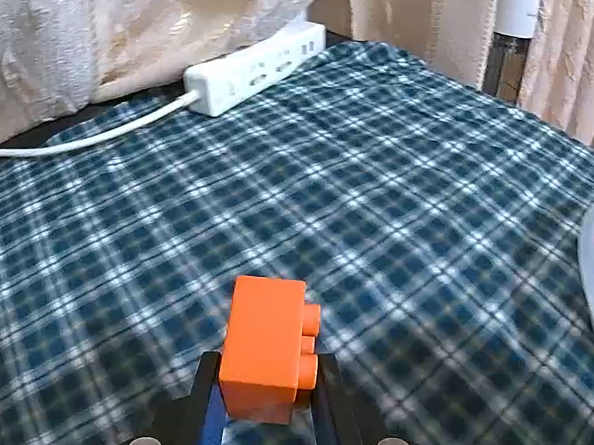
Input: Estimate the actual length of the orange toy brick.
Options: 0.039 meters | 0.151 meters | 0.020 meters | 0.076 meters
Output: 0.039 meters
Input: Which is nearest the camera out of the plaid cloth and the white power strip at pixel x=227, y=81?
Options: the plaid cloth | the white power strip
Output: the plaid cloth
